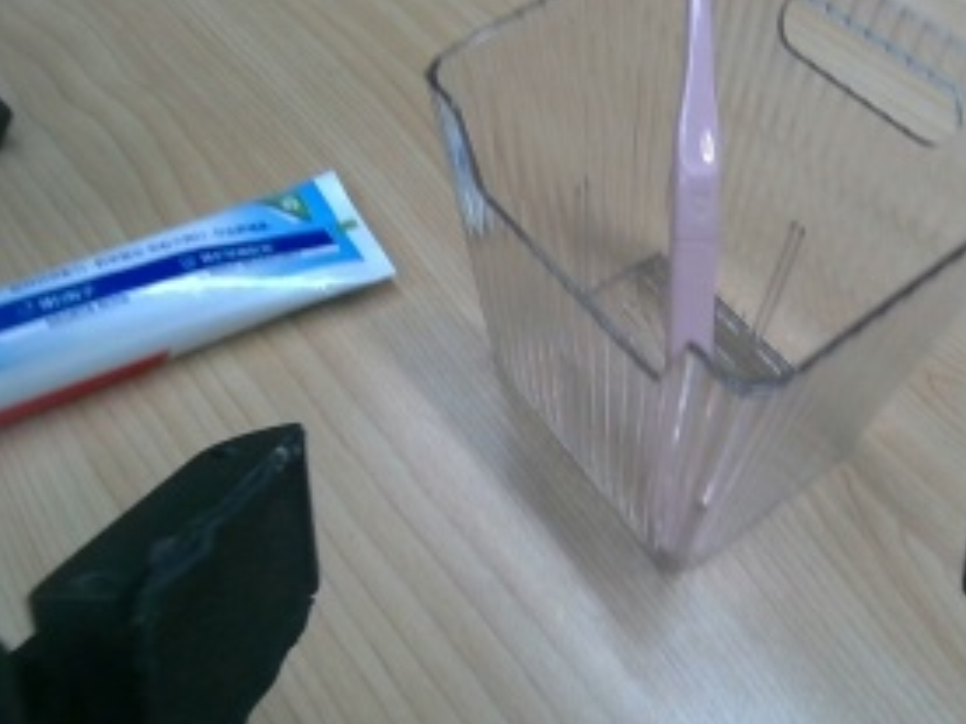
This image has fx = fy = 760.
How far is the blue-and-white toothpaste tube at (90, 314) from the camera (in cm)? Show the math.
Real size ≈ 3.8 cm
Endpoints: (71, 264), (113, 376)
Apparent size = √((113 - 71)² + (376 - 264)²) = 120 px
Depth = focal length × real size / apparent size = 760 × 3.8 / 120 = 24.1 cm
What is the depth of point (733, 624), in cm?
21.0
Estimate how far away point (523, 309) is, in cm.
19.0
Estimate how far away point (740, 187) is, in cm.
23.0
